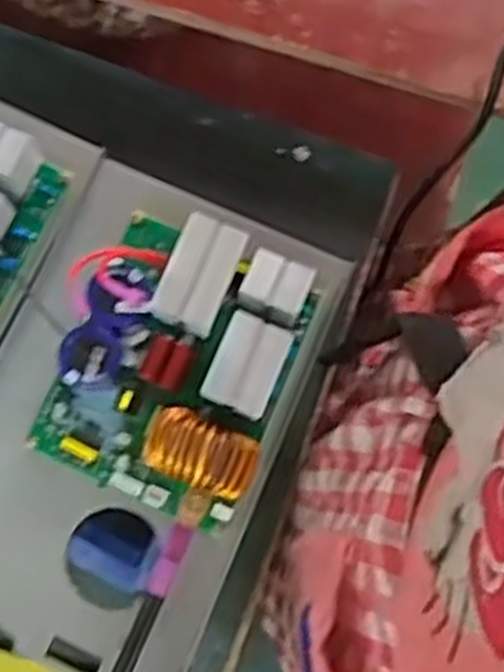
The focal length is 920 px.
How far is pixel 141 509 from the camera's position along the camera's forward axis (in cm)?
52.9

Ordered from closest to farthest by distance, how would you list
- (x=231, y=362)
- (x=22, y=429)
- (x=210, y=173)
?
(x=231, y=362) → (x=22, y=429) → (x=210, y=173)

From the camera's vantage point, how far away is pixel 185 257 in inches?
18.79

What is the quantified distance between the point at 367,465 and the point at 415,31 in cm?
29.9

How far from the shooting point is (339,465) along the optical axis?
49.0 cm

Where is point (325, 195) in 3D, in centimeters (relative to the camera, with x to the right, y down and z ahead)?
(5.2, -10.1, 65.6)

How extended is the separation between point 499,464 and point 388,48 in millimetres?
379

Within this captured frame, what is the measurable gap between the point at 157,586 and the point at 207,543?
0.115ft

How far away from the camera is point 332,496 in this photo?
0.491 metres

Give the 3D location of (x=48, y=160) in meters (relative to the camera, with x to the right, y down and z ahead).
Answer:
(-0.126, -0.108, 0.551)

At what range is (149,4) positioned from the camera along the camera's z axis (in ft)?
1.953

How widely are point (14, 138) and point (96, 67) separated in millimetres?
186

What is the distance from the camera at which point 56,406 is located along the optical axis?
521mm

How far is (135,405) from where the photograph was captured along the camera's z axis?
1.713 ft

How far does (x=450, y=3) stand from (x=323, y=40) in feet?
0.297

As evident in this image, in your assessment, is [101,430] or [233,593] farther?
[233,593]

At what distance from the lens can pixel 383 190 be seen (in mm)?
659

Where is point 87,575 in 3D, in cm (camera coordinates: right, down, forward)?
(-9.3, 13.2, 52.8)

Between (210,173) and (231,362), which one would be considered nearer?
(231,362)

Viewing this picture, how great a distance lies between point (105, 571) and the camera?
0.528 m

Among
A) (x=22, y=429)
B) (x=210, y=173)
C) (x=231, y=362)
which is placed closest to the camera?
(x=231, y=362)

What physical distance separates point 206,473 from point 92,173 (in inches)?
7.96
